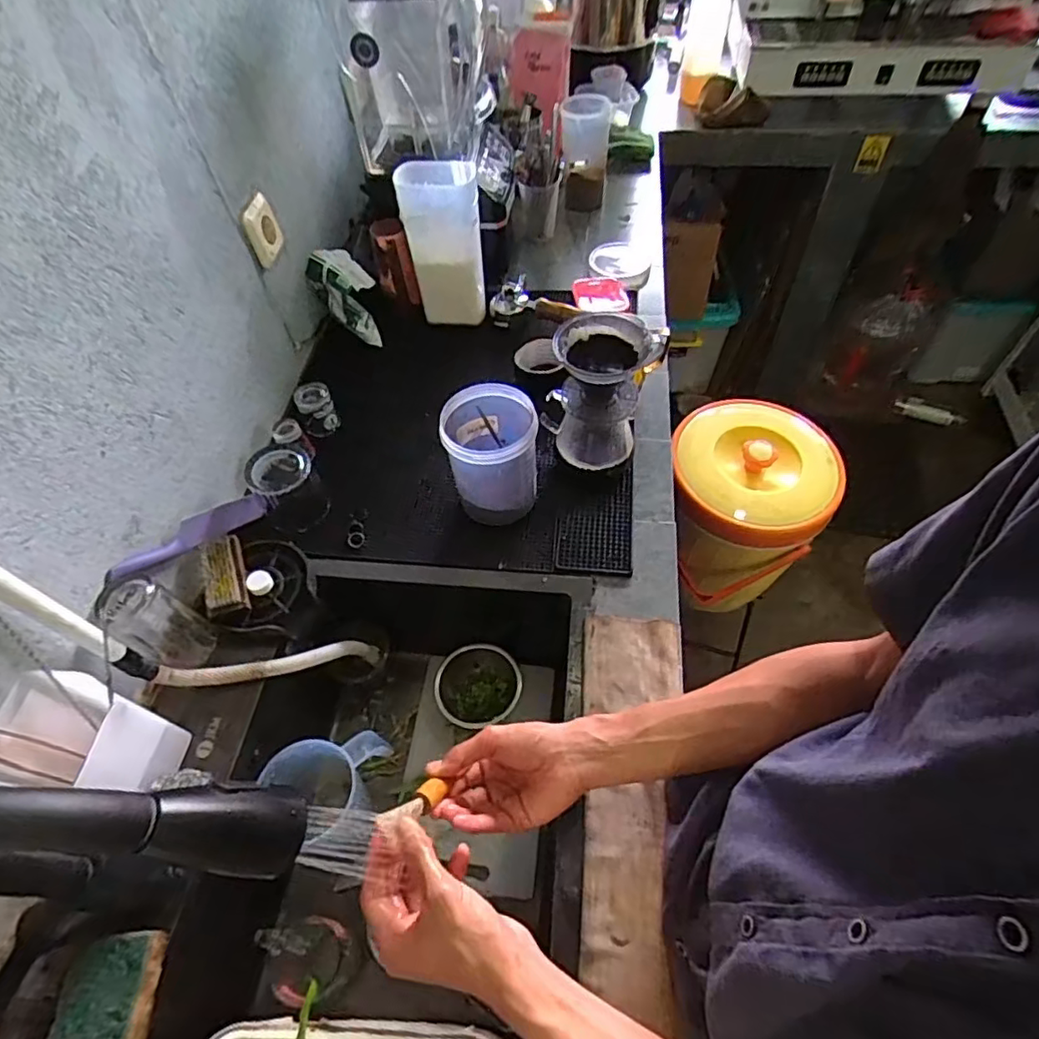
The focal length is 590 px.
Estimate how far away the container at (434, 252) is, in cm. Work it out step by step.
Endpoints: (433, 160), (445, 324)
Real span ≈ 26.3 cm
Span in pixels = √((445 - 433)² + (324 - 160)²) = 164 px
Depth = focal length · real span / span in pixels = 590 · 26.3 / 164 = 94.6 cm
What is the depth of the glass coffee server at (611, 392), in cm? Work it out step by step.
Endpoints: (626, 313), (575, 469)
Real span ≈ 20.7 cm
Span in pixels = √((626 - 575)² + (469 - 313)²) = 164 px
Depth = focal length · real span / span in pixels = 590 · 20.7 / 164 = 74.5 cm
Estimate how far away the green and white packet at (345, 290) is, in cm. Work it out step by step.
Endpoints: (306, 265), (383, 343)
Real span ≈ 18.1 cm
Span in pixels = √((383 - 306)² + (343 - 265)²) = 110 px
Depth = focal length · real span / span in pixels = 590 · 18.1 / 110 = 97.1 cm
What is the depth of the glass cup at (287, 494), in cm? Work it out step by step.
Endpoints: (268, 447), (306, 531)
Real span ≈ 12.3 cm
Span in pixels = √((306 - 268)² + (531 - 447)²) = 92 px
Depth = focal length · real span / span in pixels = 590 · 12.3 / 92 = 78.9 cm
